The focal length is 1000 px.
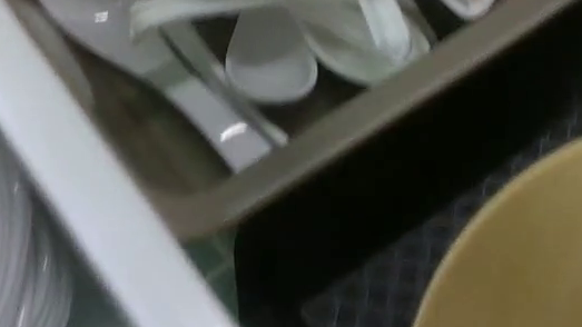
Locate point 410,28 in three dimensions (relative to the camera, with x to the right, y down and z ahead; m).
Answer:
(0.050, -0.057, 0.416)

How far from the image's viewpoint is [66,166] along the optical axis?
27.8 cm

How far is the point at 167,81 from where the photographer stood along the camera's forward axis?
43.8cm

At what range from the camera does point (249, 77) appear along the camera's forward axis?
43.3cm

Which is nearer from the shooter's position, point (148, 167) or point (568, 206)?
point (568, 206)

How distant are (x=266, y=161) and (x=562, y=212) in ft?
0.34

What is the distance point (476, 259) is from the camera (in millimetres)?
326

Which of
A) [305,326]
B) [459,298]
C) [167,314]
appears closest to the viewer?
[167,314]

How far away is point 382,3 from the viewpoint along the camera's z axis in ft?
1.34

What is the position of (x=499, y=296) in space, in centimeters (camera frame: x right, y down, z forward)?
(7.0, 4.5, 33.9)

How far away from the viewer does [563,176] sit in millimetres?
330

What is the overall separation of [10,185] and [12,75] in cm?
5.7

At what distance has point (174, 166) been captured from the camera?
43.2cm

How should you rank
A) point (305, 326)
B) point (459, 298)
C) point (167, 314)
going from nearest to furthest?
point (167, 314), point (459, 298), point (305, 326)

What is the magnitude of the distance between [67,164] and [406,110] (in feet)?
0.38

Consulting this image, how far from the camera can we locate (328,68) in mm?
433

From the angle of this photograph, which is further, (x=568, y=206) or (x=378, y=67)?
(x=378, y=67)

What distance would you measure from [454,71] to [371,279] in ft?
0.35

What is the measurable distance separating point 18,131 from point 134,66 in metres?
0.16

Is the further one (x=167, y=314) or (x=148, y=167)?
(x=148, y=167)

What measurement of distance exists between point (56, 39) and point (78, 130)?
160mm

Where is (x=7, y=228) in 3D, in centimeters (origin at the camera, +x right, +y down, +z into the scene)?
(-9.0, 2.0, 32.5)

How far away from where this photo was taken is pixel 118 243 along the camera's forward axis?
26.9cm
